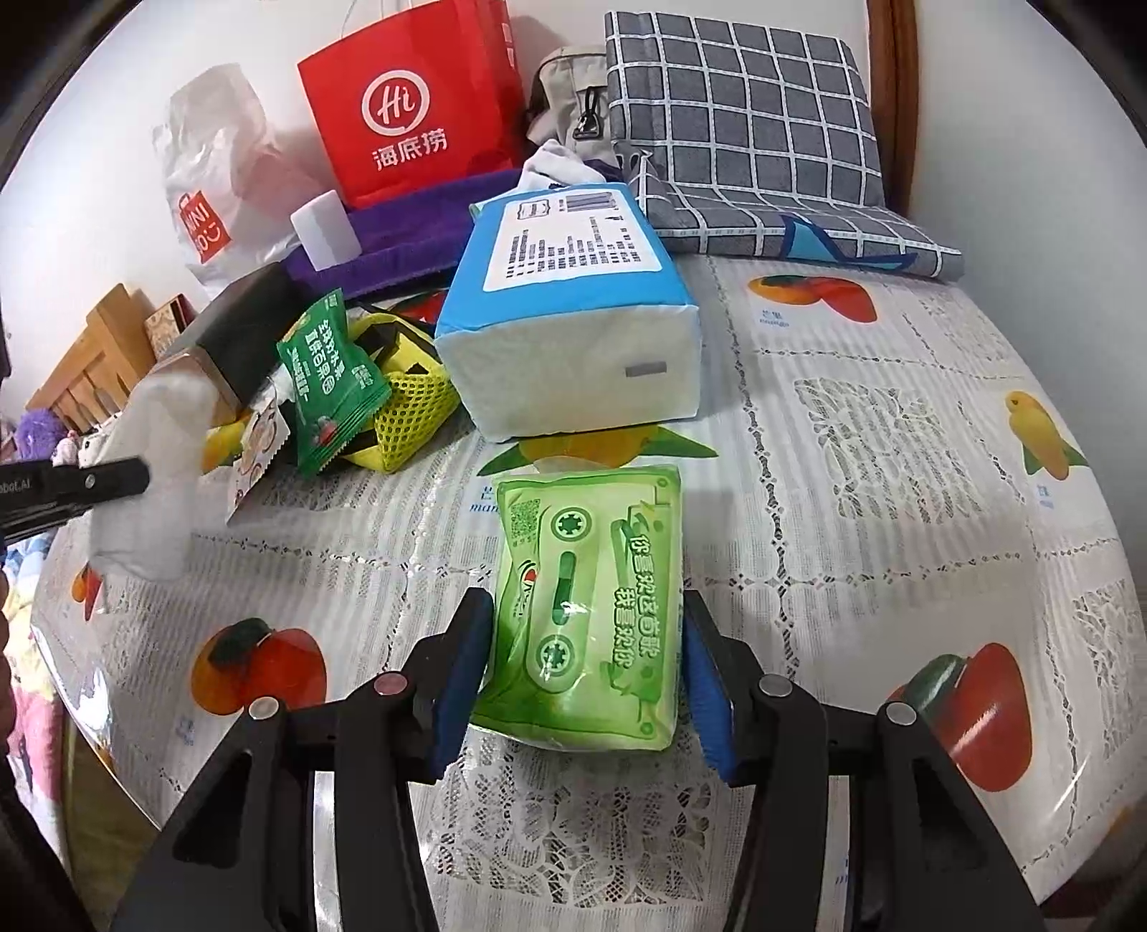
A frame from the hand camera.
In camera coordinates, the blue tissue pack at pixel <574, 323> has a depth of 13.3 centimeters.
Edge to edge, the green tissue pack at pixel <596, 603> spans 4.5 centimeters.
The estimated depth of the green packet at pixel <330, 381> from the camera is 17.7 centimeters.
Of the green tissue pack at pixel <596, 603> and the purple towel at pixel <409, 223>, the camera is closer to the green tissue pack.
